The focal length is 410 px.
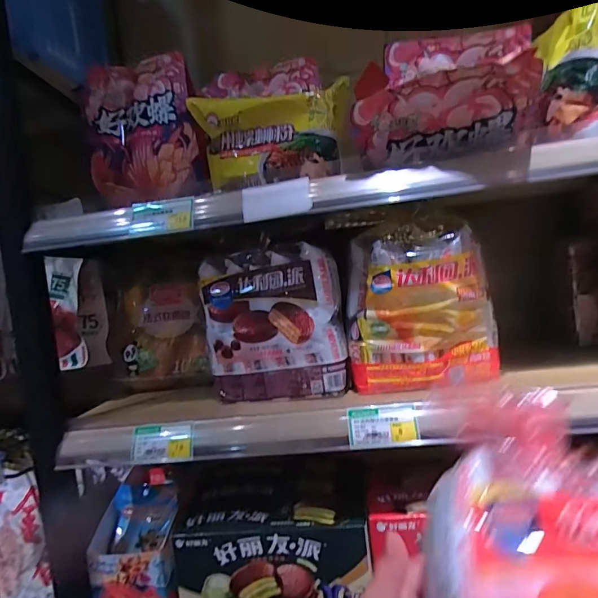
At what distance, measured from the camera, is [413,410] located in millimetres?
440

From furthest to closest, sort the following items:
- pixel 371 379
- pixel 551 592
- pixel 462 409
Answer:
pixel 371 379
pixel 462 409
pixel 551 592

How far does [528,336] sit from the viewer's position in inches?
25.62

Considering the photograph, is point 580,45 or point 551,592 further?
point 580,45

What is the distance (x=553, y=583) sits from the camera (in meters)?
0.23

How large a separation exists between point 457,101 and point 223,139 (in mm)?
347

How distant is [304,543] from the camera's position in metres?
0.48

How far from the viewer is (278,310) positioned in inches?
19.25

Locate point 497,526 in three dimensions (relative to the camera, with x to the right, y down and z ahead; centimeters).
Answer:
(11.8, 13.5, 24.5)

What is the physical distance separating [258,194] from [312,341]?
178 mm

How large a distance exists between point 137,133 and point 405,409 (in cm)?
54.1

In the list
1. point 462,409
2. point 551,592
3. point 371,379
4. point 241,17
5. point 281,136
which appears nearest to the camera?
point 551,592

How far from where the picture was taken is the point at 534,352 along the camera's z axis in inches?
25.42

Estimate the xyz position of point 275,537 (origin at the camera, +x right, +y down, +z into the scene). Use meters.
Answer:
(-0.028, 0.281, 0.486)

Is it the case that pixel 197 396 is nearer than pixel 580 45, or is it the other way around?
pixel 580 45

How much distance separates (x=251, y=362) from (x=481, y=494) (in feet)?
1.02

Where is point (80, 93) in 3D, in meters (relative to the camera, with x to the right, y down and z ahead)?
(-0.337, -0.317, 0.636)

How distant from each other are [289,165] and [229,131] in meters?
0.10

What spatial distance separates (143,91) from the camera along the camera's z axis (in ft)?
2.02

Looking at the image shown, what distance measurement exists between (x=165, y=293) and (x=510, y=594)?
0.54 m

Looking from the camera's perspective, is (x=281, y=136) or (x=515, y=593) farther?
(x=281, y=136)

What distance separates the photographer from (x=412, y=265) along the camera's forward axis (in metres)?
0.45

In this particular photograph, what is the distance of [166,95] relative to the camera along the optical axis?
0.61m
